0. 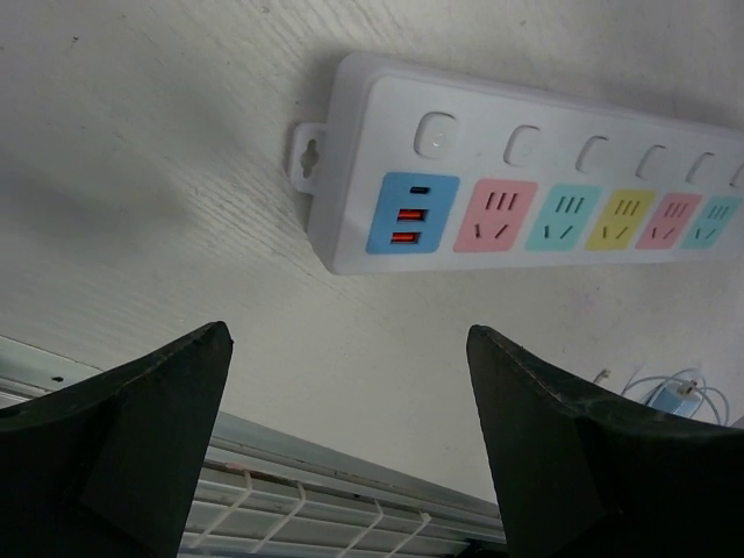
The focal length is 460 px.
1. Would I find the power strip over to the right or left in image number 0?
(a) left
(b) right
(b)
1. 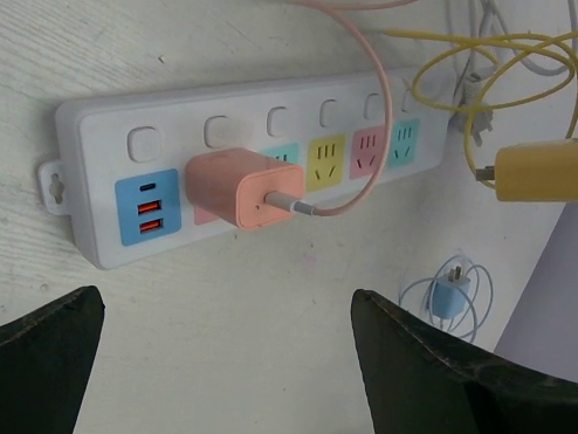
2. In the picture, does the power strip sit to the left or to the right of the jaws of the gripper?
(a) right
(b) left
(b)
